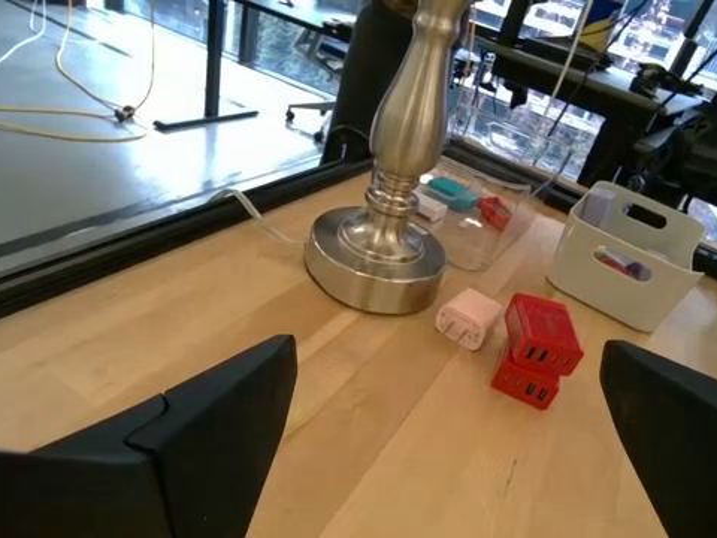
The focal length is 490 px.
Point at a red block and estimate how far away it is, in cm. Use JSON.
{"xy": [522, 383], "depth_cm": 35.9}
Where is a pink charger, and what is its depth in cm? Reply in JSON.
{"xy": [468, 316], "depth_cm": 39.4}
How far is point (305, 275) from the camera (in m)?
0.427
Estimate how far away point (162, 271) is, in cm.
38.0
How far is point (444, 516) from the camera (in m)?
0.271
